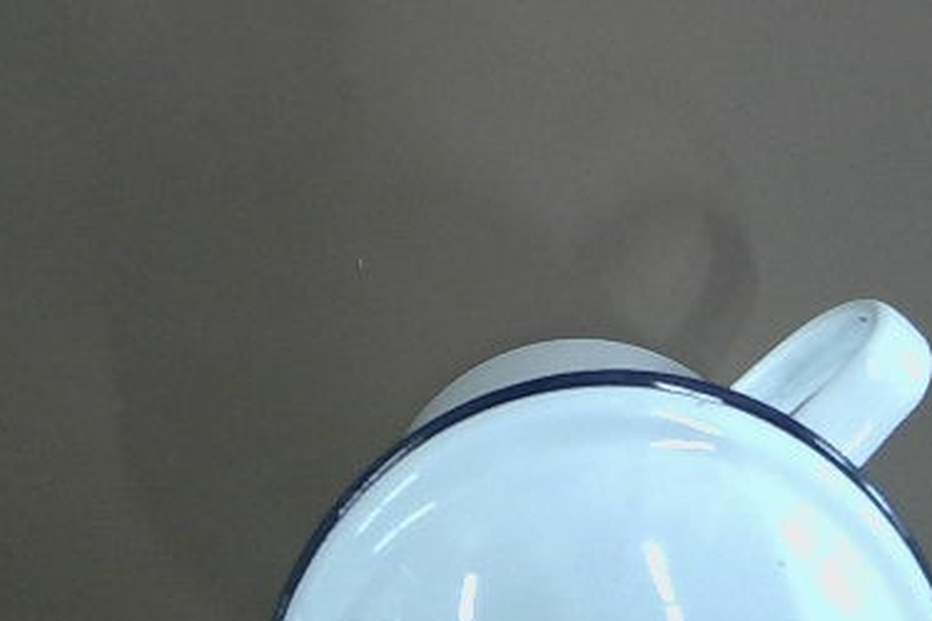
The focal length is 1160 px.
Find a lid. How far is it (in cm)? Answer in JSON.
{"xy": [606, 564], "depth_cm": 17.2}
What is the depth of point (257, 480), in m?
0.276
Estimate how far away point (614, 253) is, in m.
0.279
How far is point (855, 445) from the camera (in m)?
0.209
